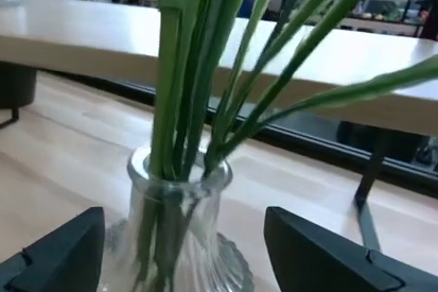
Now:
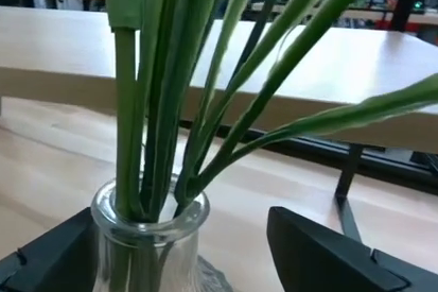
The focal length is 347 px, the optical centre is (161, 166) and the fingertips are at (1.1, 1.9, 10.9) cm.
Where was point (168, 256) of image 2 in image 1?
[193, 214]
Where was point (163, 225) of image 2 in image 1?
[192, 185]
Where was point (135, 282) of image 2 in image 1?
[160, 238]
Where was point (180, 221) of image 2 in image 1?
[207, 182]
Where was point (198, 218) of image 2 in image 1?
[222, 182]
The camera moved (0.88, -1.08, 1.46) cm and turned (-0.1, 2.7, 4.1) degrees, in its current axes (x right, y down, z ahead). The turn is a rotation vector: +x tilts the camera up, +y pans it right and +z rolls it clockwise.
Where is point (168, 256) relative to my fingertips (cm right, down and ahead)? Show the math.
In image 1: (193, 214)
Lens distortion: small
Corrected for the turn = (193, 214) rotated by (0.1, -2.7, -4.1) degrees = (180, 211)
Disparity in y = 211 − 256 = -45 px
Pixels from centre = 211 − 166 = 45 px
Depth = (focal length × move down − pixels from centre × move ahead) ÷ disparity = (347 × (-1.08) − 45 × 1.46) ÷ (-45) = (-374.76 − 65.7) ÷ (-45) = -440.46 ÷ (-45) = 9.8 cm
Right of the camera = (x − centre x) × depth ÷ focal length = (168 − 161) × 9.8 ÷ 347 = 0.2 cm
Down from the camera = (y − centre y) × depth ÷ focal length = (256 − 166) × 9.8 ÷ 347 = 2.5 cm
From the fingertips = (right, down, depth) − fingertips = (0.2, 2.5, 9.8) − (1.1, 1.9, 10.9) = (-0.9, 0.6, -1.1) cm
Would closing now pinch that exact spot? yes
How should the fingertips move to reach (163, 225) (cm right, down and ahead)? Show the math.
In image 1: (192, 185)
Lens distortion: small
Corrected for the turn = (192, 185) rotated by (0.1, -2.7, -4.1) degrees = (177, 183)
Disparity in y = 183 − 225 = -42 px
Pixels from centre = 183 − 166 = 17 px
Depth = (focal length × move down − pixels from centre × move ahead) ÷ disparity = (347 × (-1.08) − 17 × 1.46) ÷ (-42) = (-374.76 − 24.82) ÷ (-42) = -399.58 ÷ (-42) = 9.5 cm
Right of the camera = (x − centre x) × depth ÷ focal length = (163 − 161) × 9.5 ÷ 347 = 0.1 cm
Down from the camera = (y − centre y) × depth ÷ focal length = (225 − 166) × 9.5 ÷ 347 = 1.6 cm
From the fingertips = (right, down, depth) − fingertips = (0.1, 1.6, 9.5) − (1.1, 1.9, 10.9) = (-1.0, -0.3, -1.4) cm
Would closing now pinch that exact spot? yes
